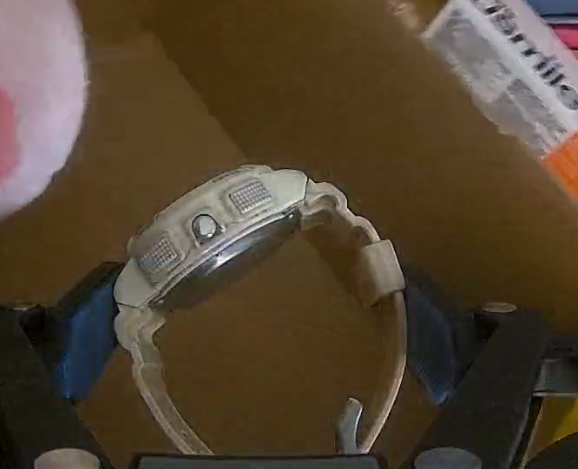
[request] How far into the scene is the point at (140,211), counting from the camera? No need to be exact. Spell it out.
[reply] Ten inches
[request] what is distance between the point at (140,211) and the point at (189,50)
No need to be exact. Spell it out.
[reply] Three inches
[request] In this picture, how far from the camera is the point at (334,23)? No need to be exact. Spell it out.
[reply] Eight inches
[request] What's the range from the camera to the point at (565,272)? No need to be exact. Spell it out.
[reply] Eight inches
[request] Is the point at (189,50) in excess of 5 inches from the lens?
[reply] Yes
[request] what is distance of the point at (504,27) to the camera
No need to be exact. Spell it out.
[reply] Eleven inches
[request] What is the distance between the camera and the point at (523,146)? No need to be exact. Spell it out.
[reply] Seven inches
